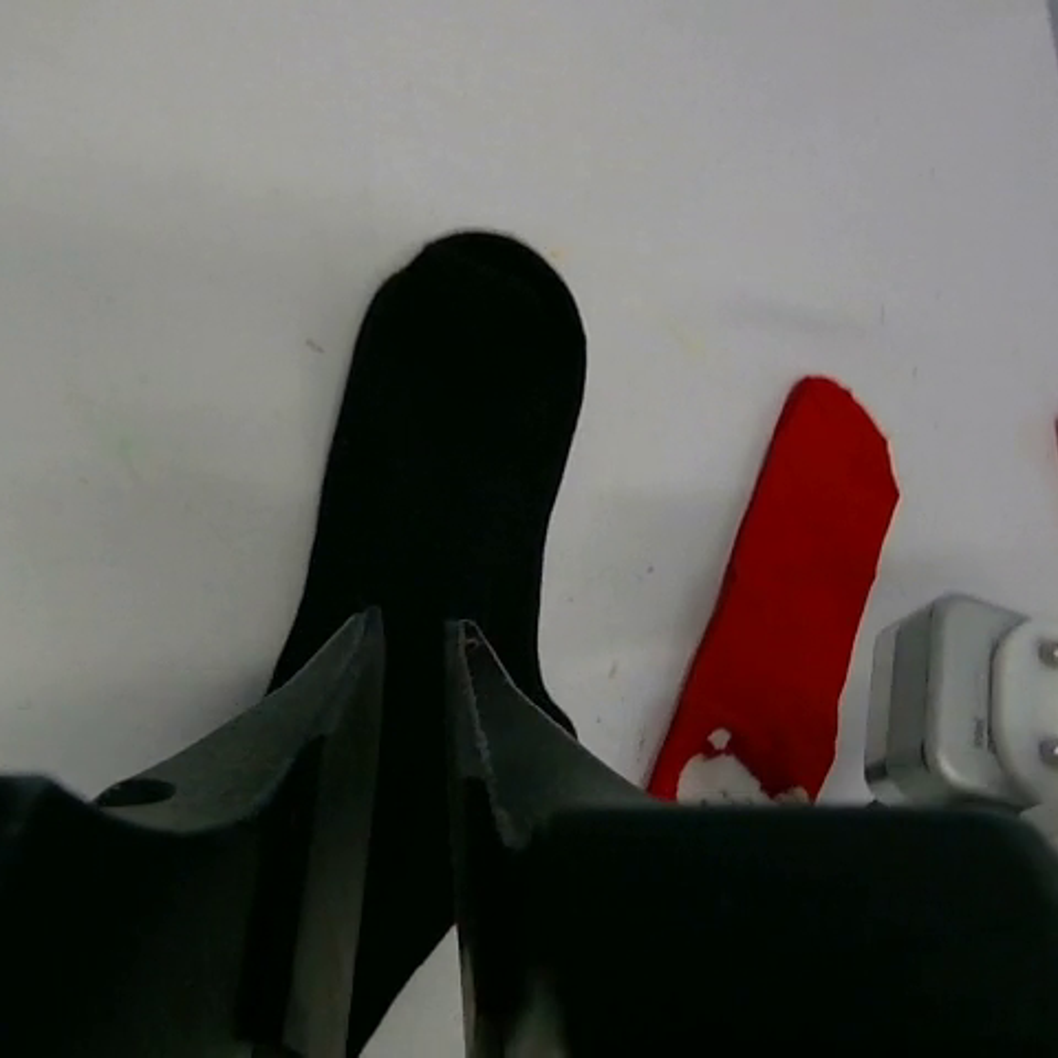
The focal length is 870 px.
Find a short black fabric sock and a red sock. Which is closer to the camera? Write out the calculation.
Short black fabric sock: pixel (466, 375), depth ≈ 26.6 cm
Red sock: pixel (765, 677), depth ≈ 33.5 cm
Comparison: 26.6 < 33.5
Answer: short black fabric sock
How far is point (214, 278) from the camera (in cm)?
23.9
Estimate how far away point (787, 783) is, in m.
0.33
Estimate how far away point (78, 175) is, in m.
0.22
